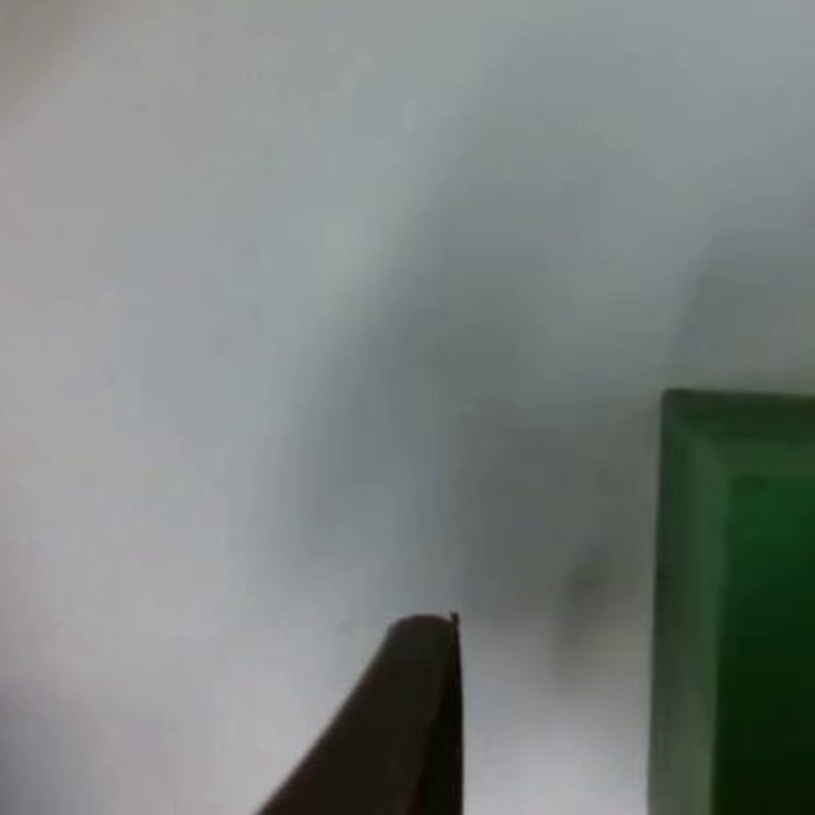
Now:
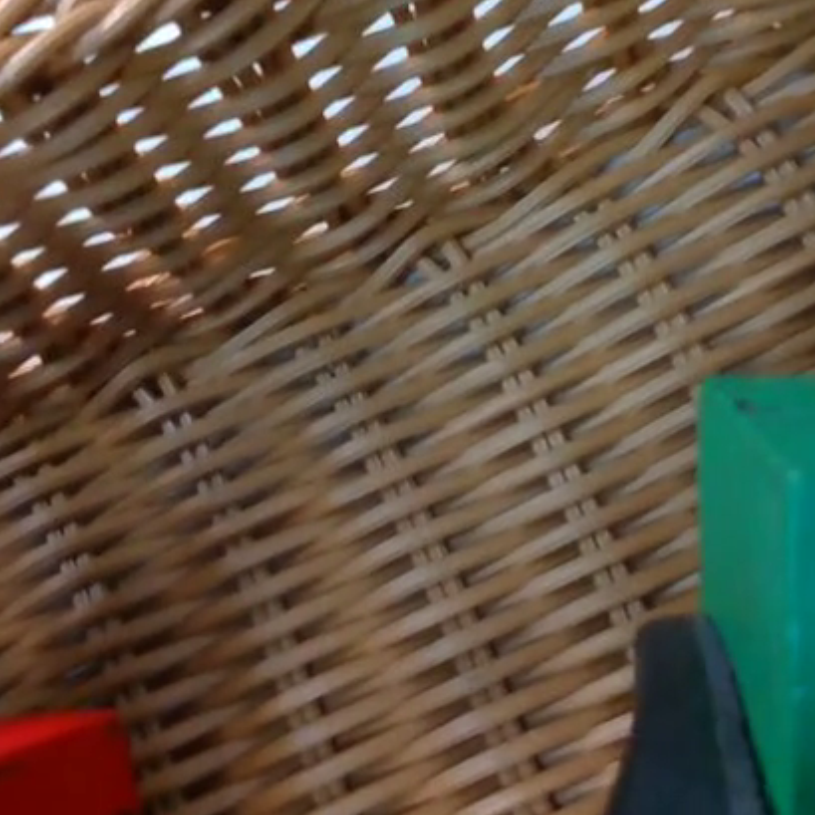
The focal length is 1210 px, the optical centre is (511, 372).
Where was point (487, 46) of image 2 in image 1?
out of view
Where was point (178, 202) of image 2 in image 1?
out of view
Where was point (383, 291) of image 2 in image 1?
out of view
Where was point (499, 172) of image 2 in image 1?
out of view
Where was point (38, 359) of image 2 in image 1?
out of view
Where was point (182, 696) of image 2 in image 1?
out of view
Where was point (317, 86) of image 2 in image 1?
out of view
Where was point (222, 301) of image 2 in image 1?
out of view
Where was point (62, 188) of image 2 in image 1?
out of view
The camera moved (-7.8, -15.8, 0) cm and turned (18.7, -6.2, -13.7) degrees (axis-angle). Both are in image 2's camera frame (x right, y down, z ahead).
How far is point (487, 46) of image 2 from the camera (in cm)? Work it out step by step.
In image 1: out of view, so can't triangulate
Depth by eye: about 17.2 cm
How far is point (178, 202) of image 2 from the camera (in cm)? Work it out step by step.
In image 1: out of view, so can't triangulate
Depth by eye: about 17.2 cm
